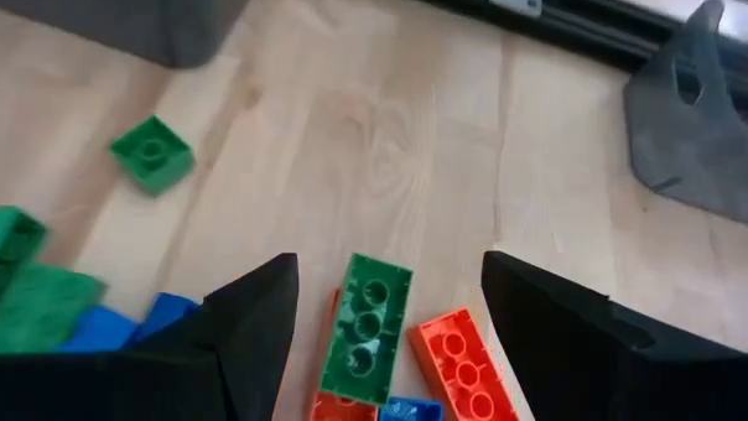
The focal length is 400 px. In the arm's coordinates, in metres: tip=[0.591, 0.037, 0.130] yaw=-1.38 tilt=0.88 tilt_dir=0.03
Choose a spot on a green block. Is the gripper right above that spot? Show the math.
Green block: at (369, 317)
Going straight down, the gripper lands at: (339, 330)
Offset right in the picture ≈ 0.014 m
Offset up in the picture ≈ 0.006 m
Picture right, in the arm's axes = (cos(yaw), sin(yaw)) = (cos(-1.38), sin(-1.38)) = (0.190, -0.982)
Picture up, in the arm's axes = (-sin(yaw), cos(yaw)) = (0.982, 0.190)
Move = offset right × picture right + offset up × picture up = 0.014 × (0.190, -0.982) + 0.006 × (0.982, 0.190) = (0.009, -0.013) m
Goal = tip + move = (0.591, 0.037) + (0.009, -0.013) = (0.600, 0.024) m
Length of the move = √(0.009² + (-0.013)²) = 0.016 m
Lined up (within 0.02 m)? 0.016 < 0.02, so yes
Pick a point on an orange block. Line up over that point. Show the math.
Orange block: at (457, 365)
Going straight down, the gripper lands at: (339, 330)
Offset right in the picture ≈ 0.066 m
Offset up in the picture ≈ -0.013 m
Picture right, in the arm's axes = (cos(yaw), sin(yaw)) = (cos(-1.38), sin(-1.38)) = (0.190, -0.982)
Picture up, in the arm's axes = (-sin(yaw), cos(yaw)) = (0.982, 0.190)
Move = offset right × picture right + offset up × picture up = 0.066 × (0.190, -0.982) + (-0.013) × (0.982, 0.190) = (0.000, -0.067) m
Goal = tip + move = (0.591, 0.037) + (0.000, -0.067) = (0.591, -0.030) m
Length of the move = √(0.000² + (-0.067)²) = 0.067 m
Lined up to begin with (within 0.02 m)? 0.067 ≥ 0.02, so no
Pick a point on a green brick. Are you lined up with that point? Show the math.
Green brick: at (50, 295)
Going straight down, the gripper lands at: (339, 330)
Offset right in the picture ≈ -0.132 m
Offset up in the picture ≈ 0.012 m
Picture right, in the arm's axes = (cos(yaw), sin(yaw)) = (cos(-1.38), sin(-1.38)) = (0.190, -0.982)
Picture up, in the arm's axes = (-sin(yaw), cos(yaw)) = (0.982, 0.190)
Move = offset right × picture right + offset up × picture up = -0.132 × (0.190, -0.982) + 0.012 × (0.982, 0.190) = (-0.013, 0.132) m
Goal = tip + move = (0.591, 0.037) + (-0.013, 0.132) = (0.578, 0.169) m
Length of the move = √((-0.013)² + 0.132²) = 0.133 m
Lined up (within 0.02 m)? 0.133 ≥ 0.02, so no
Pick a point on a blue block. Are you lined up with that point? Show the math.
Blue block: at (105, 328)
Going straight down, the gripper lands at: (339, 330)
Offset right in the picture ≈ -0.100 m
Offset up in the picture ≈ -0.003 m
Picture right, in the arm's axes = (cos(yaw), sin(yaw)) = (cos(-1.38), sin(-1.38)) = (0.190, -0.982)
Picture up, in the arm's axes = (-sin(yaw), cos(yaw)) = (0.982, 0.190)
Move = offset right × picture right + offset up × picture up = -0.100 × (0.190, -0.982) + (-0.003) × (0.982, 0.190) = (-0.022, 0.098) m
Goal = tip + move = (0.591, 0.037) + (-0.022, 0.098) = (0.569, 0.135) m
Length of the move = √((-0.022)² + 0.098²) = 0.100 m
Lined up (within 0.02 m)? 0.100 ≥ 0.02, so no
